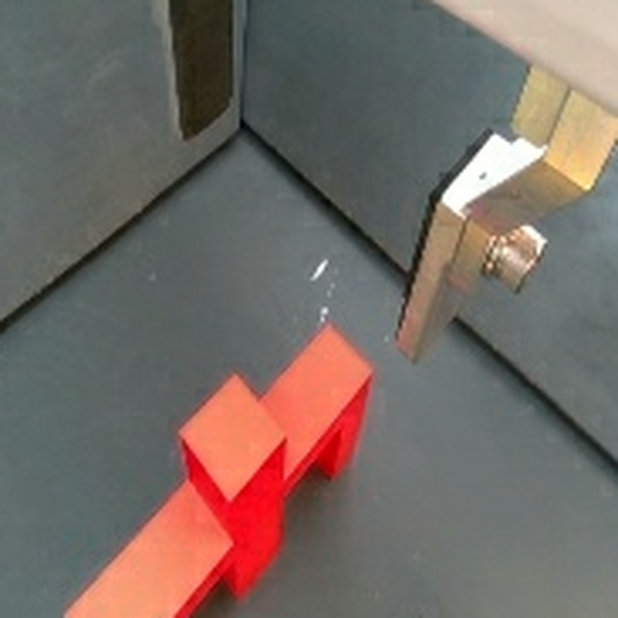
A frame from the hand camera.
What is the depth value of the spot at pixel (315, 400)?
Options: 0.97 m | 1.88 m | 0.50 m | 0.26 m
0.26 m
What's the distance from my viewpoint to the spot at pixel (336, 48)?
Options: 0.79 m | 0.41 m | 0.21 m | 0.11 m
0.41 m
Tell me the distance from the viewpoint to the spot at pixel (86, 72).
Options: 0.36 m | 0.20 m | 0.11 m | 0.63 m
0.36 m
